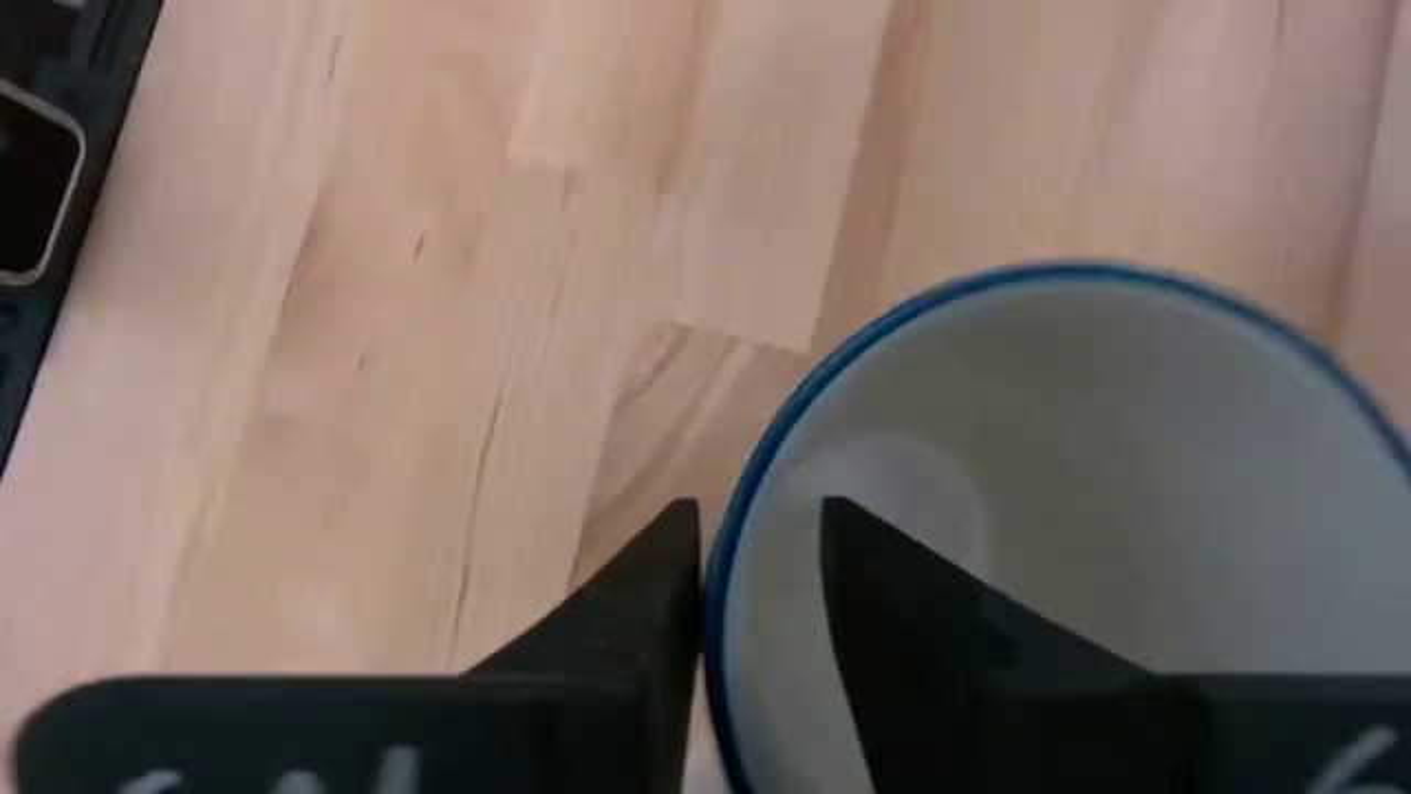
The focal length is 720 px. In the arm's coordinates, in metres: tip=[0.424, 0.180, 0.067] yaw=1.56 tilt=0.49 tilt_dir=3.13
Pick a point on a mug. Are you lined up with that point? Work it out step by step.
Mug: at (1090, 353)
Where the gripper would land: (741, 513)
Error right in the picture ≈ 0.049 m
Error up in the picture ≈ 0.027 m
Picture right, in the arm's axes = (cos(yaw), sin(yaw)) = (cos(1.56), sin(1.56)) = (0.011, 1.000)
Picture up, in the arm's axes = (-sin(yaw), cos(yaw)) = (-1.000, 0.011)
Move = error right · picture right + error up · picture up = 0.049 · (0.011, 1.000) + 0.027 · (-1.000, 0.011) = (-0.026, 0.049) m
New position = tip + move = (0.424, 0.180) + (-0.026, 0.049) = (0.398, 0.229) m
Distance to move = √((-0.026)² + 0.049²) = 0.055 m
Lined up (within 0.02 m)? 0.055 ≥ 0.02, so no
